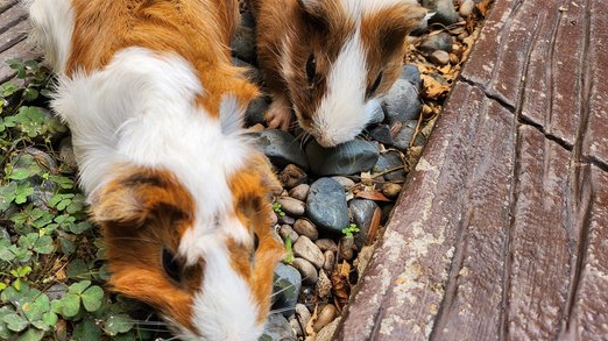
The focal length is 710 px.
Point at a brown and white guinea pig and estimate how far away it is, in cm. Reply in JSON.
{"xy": [158, 116], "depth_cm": 31.8}
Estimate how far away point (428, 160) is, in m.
0.37
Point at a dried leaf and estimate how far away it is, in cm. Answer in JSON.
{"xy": [341, 284], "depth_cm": 36.2}
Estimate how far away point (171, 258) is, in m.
0.30
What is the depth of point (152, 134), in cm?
31.5
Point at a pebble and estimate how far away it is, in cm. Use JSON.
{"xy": [341, 157], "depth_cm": 40.9}
